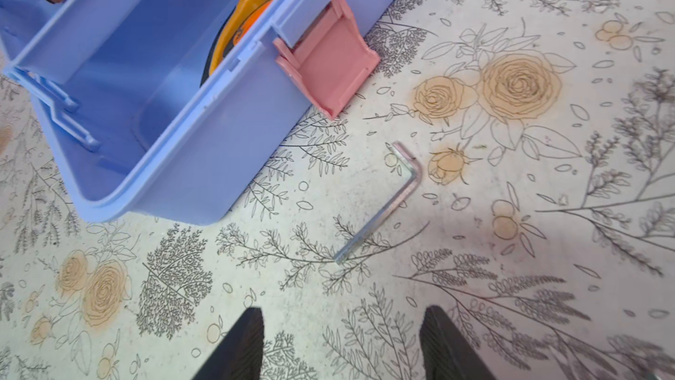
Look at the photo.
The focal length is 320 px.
What's the left-right separation from the fingertips to the pink latch? A rough figure will do. Left by 7 mm
In this image, how far are the gripper's fingertips from the silver hex key? A rough figure will do. 75 mm
Homework: in the wrist camera image, how far above or below the gripper axis is the pink latch? A rough figure will do. Up by 44 mm
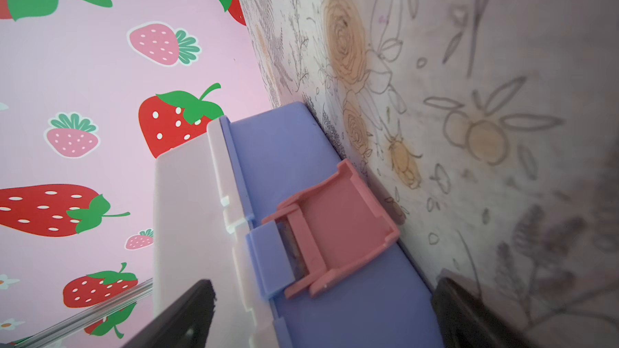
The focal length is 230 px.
What's the left-right separation from the fingertips to the pink latch at x=335, y=230? A rough figure will do. Right by 6 mm
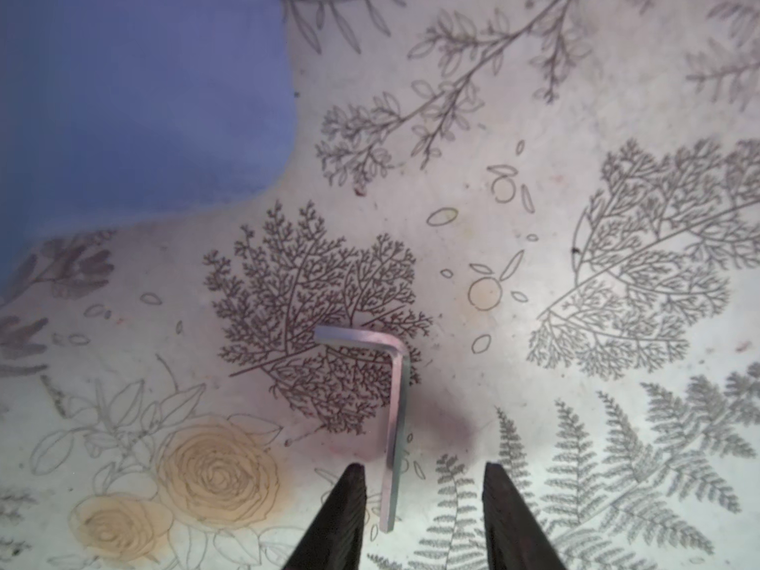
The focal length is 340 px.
What's the left-right separation from the fingertips to the hex key at x=398, y=416? A rough figure will do. Left by 7 mm
